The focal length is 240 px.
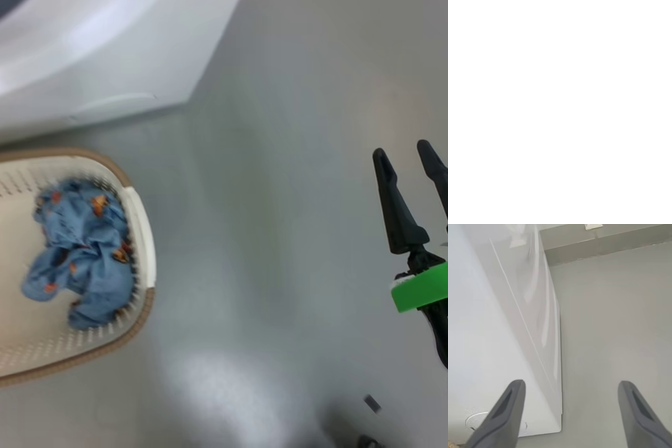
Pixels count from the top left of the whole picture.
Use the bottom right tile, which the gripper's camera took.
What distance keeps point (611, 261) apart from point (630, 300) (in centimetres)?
22.7

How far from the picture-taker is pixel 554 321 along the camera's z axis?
576 mm

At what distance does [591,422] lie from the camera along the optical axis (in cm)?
44.7

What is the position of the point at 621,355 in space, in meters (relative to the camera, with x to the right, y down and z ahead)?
(0.146, 0.046, 0.545)

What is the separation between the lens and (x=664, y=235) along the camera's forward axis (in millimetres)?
841

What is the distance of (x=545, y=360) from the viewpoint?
0.402 m

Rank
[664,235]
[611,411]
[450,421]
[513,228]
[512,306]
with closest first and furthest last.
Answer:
[512,306] < [513,228] < [450,421] < [611,411] < [664,235]

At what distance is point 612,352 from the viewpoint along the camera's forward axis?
1.833 ft

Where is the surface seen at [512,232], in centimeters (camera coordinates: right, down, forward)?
(-6.5, -14.3, 33.1)

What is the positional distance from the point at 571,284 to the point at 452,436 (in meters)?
0.573

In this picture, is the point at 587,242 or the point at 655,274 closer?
the point at 655,274

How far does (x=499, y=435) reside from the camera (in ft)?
0.242

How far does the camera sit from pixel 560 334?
0.647 metres

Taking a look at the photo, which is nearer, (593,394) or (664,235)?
(593,394)

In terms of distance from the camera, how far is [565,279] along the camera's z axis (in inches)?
32.58

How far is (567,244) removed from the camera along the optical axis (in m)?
0.871

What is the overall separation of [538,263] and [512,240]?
6.14 inches

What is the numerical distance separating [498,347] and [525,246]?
20.1 centimetres

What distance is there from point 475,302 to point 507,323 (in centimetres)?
4.0

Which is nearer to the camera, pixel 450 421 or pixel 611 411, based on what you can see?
pixel 450 421

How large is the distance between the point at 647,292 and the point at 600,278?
0.558ft

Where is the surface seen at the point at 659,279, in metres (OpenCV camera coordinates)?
(0.304, -0.170, 0.711)

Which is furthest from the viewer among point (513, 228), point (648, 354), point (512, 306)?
point (648, 354)
